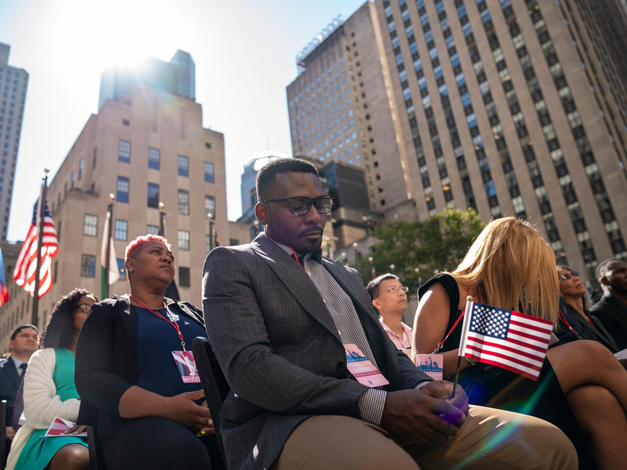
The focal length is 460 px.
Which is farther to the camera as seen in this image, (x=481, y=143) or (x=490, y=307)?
(x=481, y=143)

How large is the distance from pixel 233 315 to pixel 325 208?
968mm

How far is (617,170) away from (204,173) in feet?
138

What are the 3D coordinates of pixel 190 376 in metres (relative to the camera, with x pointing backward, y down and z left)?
(-3.46, 1.07, 0.93)

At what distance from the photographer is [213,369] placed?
2415 mm

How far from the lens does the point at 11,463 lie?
3579mm

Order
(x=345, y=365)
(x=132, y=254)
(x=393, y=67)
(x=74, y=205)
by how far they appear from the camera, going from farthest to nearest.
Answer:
(x=393, y=67), (x=74, y=205), (x=132, y=254), (x=345, y=365)

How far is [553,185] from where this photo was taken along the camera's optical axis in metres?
52.9

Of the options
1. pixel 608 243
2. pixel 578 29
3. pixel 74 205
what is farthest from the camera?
pixel 578 29

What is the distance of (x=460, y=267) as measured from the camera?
3.43 m

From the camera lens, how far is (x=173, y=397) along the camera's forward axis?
2.96 meters

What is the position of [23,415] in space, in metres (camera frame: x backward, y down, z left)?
(-4.40, 1.74, 2.79)

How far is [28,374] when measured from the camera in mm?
4157

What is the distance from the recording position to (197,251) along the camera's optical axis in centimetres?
3952

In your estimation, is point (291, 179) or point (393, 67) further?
point (393, 67)

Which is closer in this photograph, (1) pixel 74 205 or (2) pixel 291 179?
(2) pixel 291 179

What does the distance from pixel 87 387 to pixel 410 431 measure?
2340 millimetres

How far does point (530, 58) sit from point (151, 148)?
46.8 m

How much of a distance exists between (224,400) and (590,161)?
58062 millimetres

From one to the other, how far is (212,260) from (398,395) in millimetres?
1192

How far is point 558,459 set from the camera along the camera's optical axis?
6.38ft

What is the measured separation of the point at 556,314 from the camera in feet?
10.3

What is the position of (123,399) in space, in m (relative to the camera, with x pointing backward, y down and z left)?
(-2.98, 1.07, 1.23)
